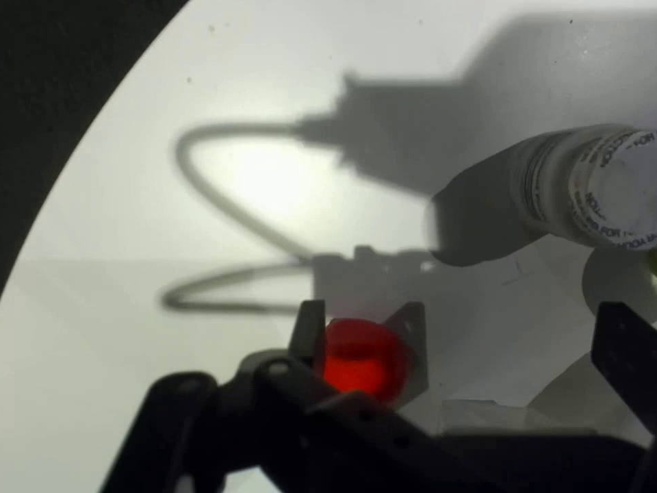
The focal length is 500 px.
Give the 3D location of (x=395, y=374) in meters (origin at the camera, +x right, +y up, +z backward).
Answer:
(0.030, -0.057, -0.220)

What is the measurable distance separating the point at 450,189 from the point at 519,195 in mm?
35

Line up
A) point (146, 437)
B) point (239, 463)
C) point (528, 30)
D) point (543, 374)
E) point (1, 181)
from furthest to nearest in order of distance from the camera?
1. point (1, 181)
2. point (543, 374)
3. point (528, 30)
4. point (239, 463)
5. point (146, 437)

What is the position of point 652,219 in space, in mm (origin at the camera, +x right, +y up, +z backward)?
(104, 9, -154)

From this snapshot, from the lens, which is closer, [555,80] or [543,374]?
[555,80]

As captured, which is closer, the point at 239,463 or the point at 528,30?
the point at 239,463

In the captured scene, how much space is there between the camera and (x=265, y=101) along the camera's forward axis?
0.241 metres

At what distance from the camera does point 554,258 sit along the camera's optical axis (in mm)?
244

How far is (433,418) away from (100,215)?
19.8 centimetres

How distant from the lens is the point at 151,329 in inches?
10.39

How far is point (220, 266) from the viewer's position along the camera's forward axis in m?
0.256

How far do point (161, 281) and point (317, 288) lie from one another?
78 millimetres

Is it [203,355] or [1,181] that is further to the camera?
[1,181]

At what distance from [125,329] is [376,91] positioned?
173 mm

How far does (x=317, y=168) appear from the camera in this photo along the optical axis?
0.245 metres

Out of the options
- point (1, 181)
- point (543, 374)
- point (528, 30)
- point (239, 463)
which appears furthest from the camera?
point (1, 181)

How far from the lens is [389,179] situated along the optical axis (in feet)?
0.799

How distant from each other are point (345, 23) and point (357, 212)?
8.8 cm

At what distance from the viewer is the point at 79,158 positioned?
0.252m

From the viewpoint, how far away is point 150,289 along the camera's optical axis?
0.260 metres

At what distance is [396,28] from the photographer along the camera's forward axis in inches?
9.15

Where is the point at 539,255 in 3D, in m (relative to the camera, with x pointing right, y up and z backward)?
(0.106, -0.004, -0.244)

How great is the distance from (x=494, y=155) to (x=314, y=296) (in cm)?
11.3
